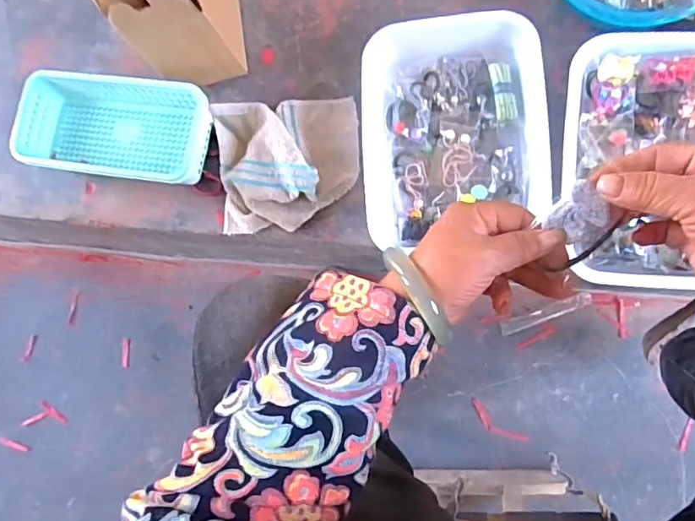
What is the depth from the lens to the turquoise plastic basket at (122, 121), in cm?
70.5
